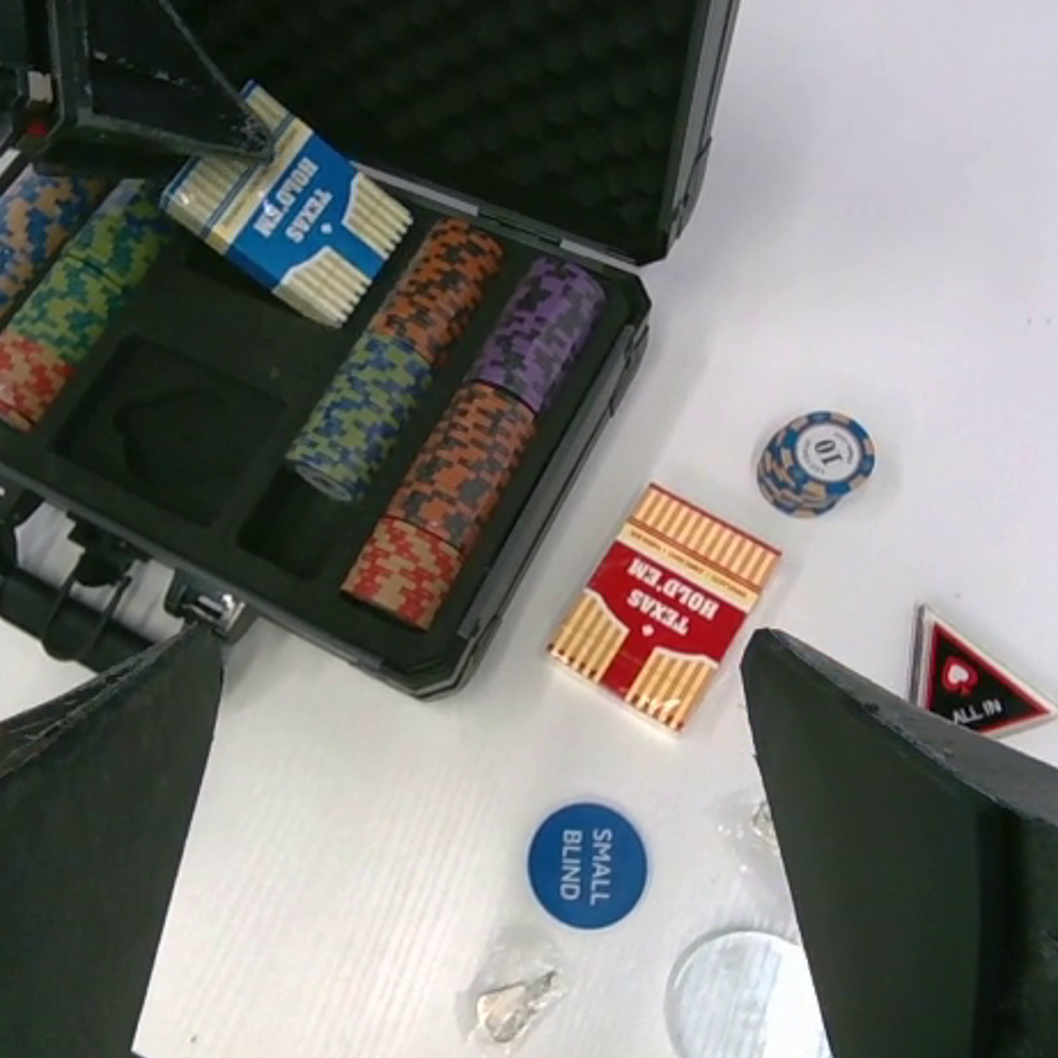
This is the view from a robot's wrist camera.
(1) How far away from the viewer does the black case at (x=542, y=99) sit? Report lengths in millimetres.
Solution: It's about 375 millimetres away.
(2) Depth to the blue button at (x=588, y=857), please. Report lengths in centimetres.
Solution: It's 36.6 centimetres away.
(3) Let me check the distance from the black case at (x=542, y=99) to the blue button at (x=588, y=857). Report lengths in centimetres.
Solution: That's roughly 31.4 centimetres.
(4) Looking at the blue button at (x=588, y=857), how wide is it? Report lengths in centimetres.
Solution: Maybe 4.7 centimetres.
